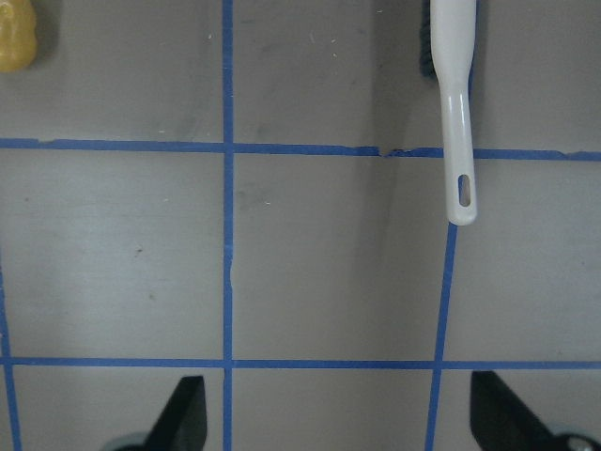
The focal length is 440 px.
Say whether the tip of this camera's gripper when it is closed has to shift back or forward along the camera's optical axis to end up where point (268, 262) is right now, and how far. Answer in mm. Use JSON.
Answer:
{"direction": "forward", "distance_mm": 309}

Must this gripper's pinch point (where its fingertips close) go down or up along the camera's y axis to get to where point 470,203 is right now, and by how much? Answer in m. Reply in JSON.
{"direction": "up", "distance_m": 0.078}

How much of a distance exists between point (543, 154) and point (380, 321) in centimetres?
24.7

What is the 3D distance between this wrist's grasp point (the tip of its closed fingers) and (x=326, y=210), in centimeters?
30.9

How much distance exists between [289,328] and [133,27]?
0.34 m

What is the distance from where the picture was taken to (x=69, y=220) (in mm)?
454

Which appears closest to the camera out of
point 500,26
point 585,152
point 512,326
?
point 500,26

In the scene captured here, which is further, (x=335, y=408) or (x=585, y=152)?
(x=335, y=408)

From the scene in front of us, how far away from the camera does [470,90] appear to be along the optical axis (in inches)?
17.22

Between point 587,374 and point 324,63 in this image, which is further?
point 587,374

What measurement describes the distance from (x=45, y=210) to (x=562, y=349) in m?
0.59

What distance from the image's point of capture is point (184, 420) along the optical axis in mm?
120

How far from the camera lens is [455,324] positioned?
492 mm

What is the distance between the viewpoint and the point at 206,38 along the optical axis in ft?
1.38

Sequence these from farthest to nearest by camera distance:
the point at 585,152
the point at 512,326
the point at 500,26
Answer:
1. the point at 512,326
2. the point at 585,152
3. the point at 500,26

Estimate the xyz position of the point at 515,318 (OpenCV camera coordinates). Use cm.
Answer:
(24.2, 10.4, 49.3)

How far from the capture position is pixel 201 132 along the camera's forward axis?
439 mm

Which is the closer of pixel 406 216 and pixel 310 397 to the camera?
pixel 406 216

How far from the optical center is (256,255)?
46.8 cm

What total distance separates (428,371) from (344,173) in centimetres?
25.1

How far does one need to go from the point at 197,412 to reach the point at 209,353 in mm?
373

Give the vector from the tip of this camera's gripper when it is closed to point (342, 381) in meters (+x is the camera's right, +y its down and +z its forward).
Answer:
(0.035, 0.120, 0.342)

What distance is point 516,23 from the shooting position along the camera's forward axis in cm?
42.6

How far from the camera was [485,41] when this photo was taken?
1.406ft

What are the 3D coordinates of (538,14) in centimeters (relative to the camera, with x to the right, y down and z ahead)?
(23.2, -20.8, 42.5)

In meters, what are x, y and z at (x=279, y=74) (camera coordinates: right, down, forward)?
(-0.022, -0.150, 0.430)

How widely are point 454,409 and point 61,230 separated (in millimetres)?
485
